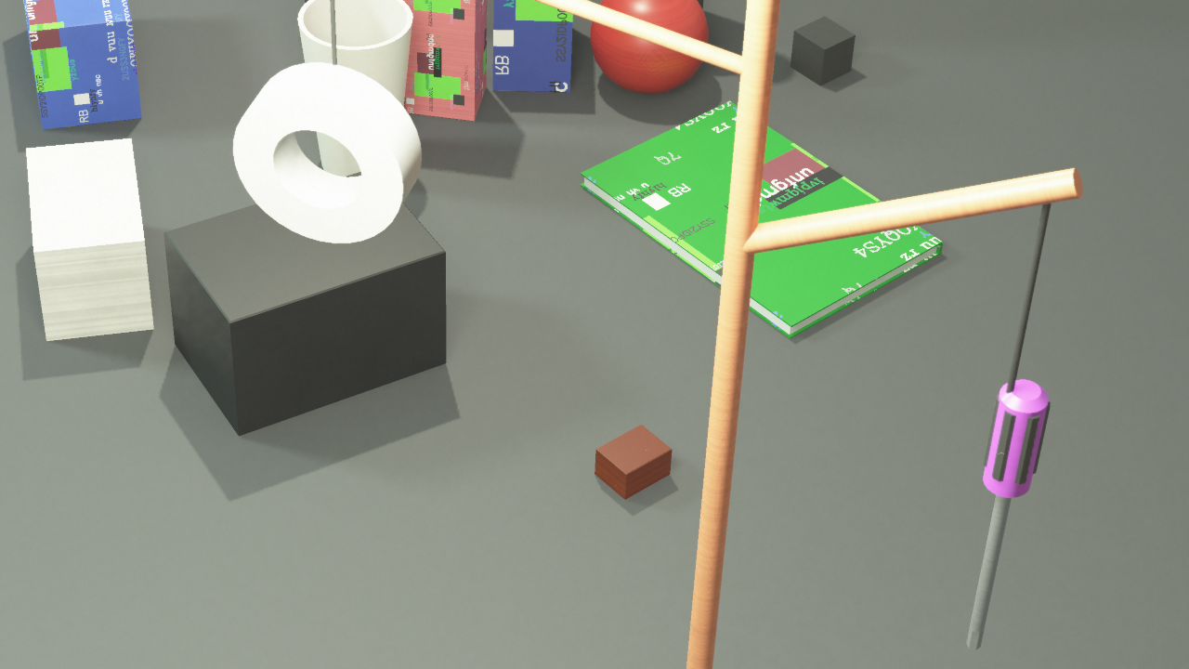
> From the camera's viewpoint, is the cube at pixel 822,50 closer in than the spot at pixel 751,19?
nope
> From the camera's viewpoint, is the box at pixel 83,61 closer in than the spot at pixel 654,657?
nope
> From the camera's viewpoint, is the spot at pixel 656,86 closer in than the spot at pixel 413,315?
nope
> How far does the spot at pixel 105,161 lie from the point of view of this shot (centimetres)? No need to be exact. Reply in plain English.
The camera is 135cm from the spot at pixel 105,161.
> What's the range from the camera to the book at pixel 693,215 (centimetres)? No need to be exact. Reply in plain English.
Around 142cm.
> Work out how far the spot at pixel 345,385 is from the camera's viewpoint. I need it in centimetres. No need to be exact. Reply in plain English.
The depth is 129cm.
